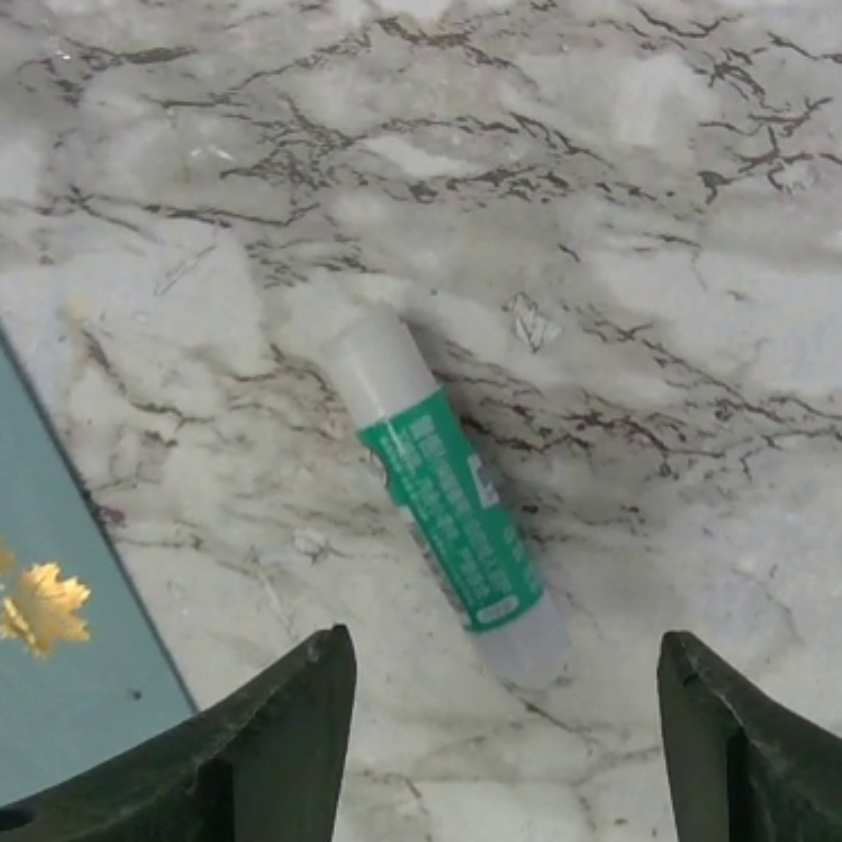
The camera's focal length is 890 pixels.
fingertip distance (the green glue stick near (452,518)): 3.5 cm
